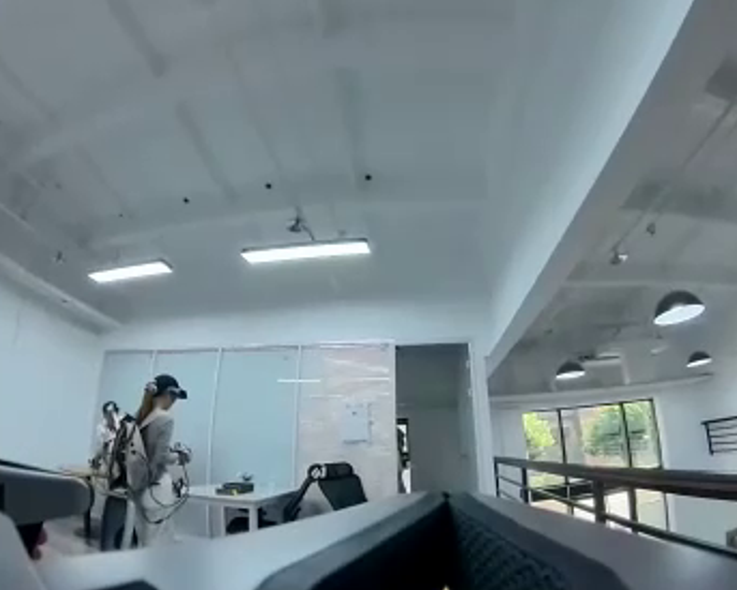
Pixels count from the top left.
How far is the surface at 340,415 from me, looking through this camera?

3.39 meters.

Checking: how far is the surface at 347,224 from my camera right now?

3.79 meters.

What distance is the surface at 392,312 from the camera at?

3.83 meters.

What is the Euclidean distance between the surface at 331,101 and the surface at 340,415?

2.99 meters.

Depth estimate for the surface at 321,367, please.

3.66 meters.

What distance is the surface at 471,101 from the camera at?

2.36 meters.

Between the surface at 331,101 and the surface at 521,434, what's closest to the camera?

The surface at 331,101.

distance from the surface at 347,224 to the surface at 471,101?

1.92 meters.

